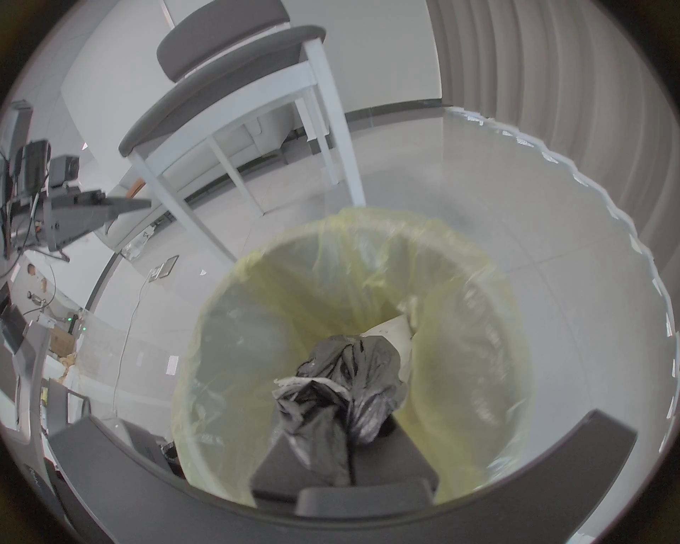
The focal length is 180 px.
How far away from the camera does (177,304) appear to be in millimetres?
514

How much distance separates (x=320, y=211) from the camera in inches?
20.80

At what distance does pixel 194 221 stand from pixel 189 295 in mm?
343

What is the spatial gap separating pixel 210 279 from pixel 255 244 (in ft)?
0.629

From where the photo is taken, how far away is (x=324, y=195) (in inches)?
21.99

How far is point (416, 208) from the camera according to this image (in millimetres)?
419

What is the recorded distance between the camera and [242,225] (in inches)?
24.30

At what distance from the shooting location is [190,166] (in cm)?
93.4

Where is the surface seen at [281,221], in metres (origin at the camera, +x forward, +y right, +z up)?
(0.551, -0.186, 0.161)

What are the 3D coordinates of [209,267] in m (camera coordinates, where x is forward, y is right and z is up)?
(0.556, -0.457, 0.018)

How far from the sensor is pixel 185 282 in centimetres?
56.3

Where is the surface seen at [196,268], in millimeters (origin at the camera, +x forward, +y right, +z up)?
(581, -539, 17)

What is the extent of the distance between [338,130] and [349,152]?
1.76 inches

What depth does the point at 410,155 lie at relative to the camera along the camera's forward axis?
0.544 m

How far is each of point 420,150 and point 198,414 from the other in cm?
82.4

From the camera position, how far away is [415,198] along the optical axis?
1.418 ft
